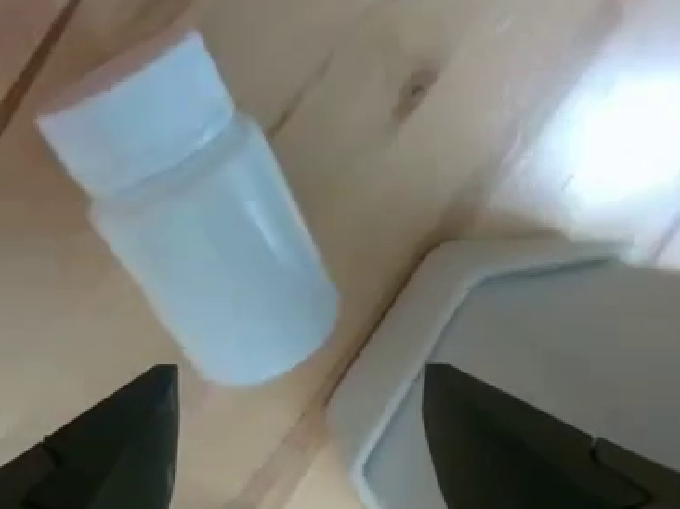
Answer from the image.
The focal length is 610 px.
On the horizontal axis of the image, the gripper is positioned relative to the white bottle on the right.
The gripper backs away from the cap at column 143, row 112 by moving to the right.
